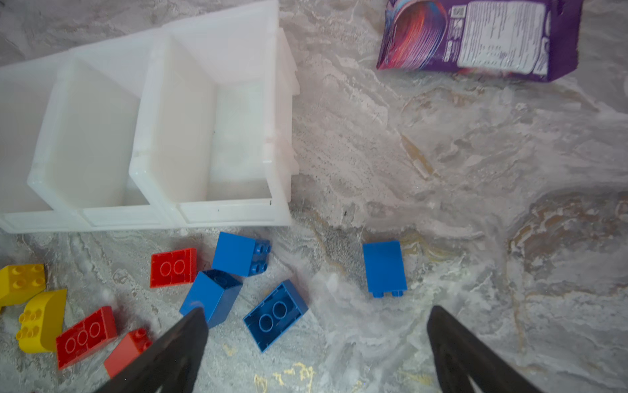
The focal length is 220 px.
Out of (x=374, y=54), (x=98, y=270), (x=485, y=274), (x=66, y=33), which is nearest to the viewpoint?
(x=485, y=274)

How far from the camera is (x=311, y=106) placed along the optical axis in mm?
254

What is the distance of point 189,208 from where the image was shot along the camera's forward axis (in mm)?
211

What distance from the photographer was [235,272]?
0.204 metres

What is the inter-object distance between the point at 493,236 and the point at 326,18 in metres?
0.286

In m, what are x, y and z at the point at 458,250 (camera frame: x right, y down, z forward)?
(0.125, 0.043, 0.196)

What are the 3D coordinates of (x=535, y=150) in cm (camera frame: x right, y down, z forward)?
(19.6, -3.8, 19.7)

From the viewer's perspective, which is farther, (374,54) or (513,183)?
(374,54)

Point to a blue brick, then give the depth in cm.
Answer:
[383,268], 19.2 cm

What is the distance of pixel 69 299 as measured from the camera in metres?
0.277

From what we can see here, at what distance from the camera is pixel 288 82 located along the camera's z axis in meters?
0.216

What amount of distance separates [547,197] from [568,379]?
126mm

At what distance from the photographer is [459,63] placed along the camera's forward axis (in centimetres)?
20.6

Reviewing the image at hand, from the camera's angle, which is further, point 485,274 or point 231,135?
point 231,135

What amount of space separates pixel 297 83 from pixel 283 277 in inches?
7.74

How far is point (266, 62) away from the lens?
0.597 ft

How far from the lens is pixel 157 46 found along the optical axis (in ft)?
0.693

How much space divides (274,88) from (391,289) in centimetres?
18.0
